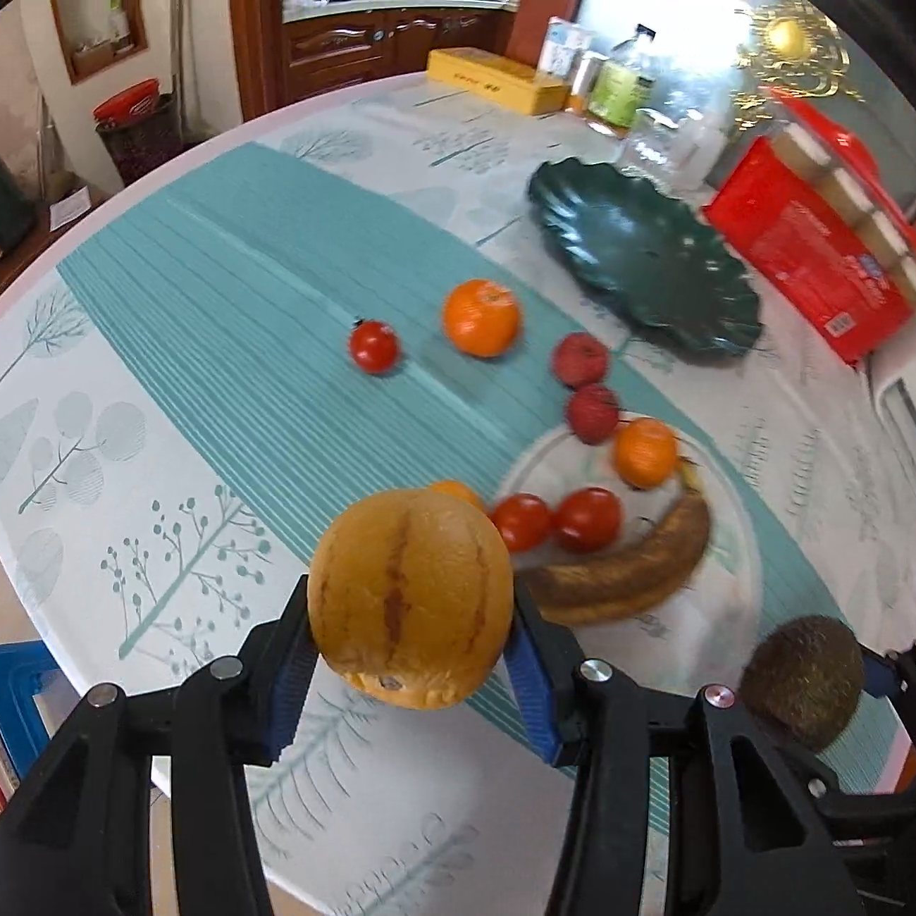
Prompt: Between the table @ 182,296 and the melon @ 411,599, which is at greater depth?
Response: The table

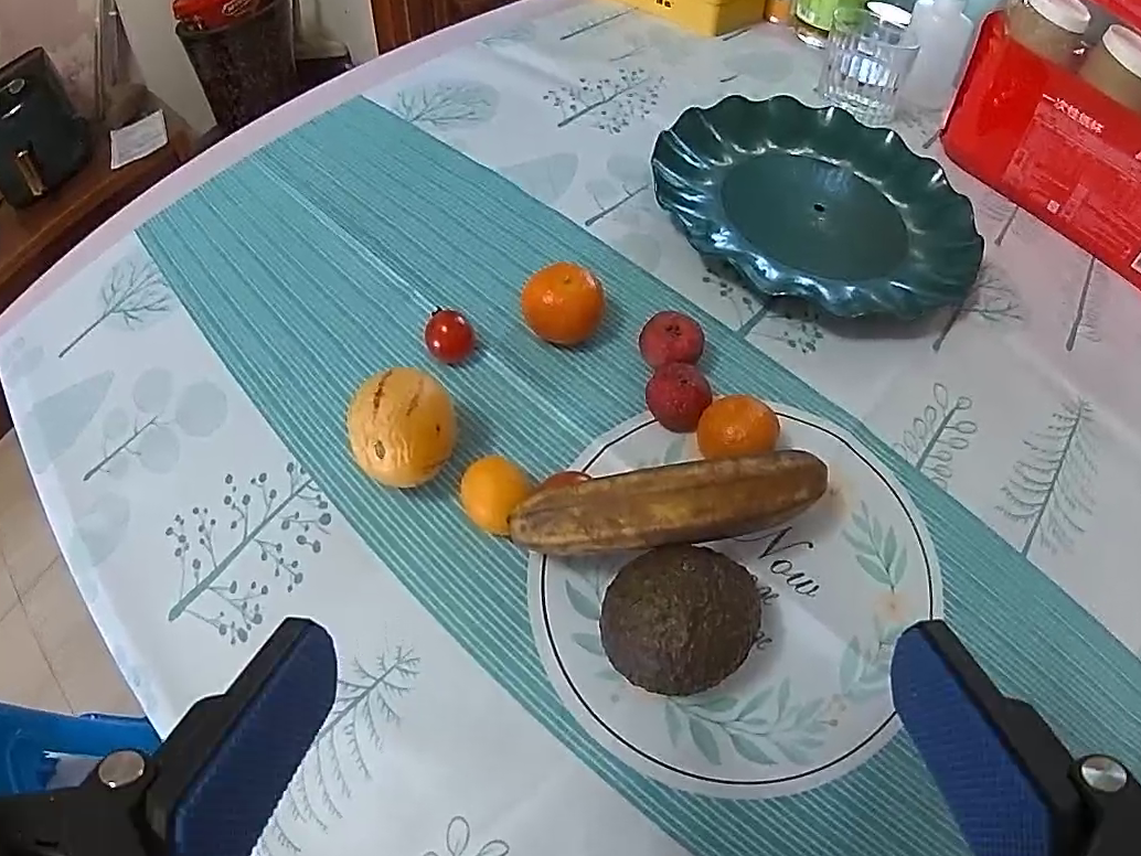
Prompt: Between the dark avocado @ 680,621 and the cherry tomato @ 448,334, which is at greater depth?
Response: The cherry tomato

